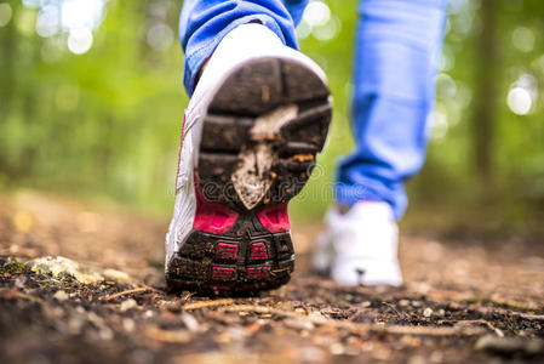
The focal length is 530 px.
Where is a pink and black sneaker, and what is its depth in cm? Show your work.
Location: (244, 164)
Edges: (215, 290), (275, 35)
Size in pixels = sqrt((275 - 215)^2 + (290 - 35)^2) = 262 px
Actual size ≈ 19.0 cm
Depth = focal length * actual size / size in pixels = 530 * 19.0 / 262 = 38.4 cm
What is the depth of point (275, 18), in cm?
44.8
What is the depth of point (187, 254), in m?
0.41
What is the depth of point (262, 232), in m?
0.41
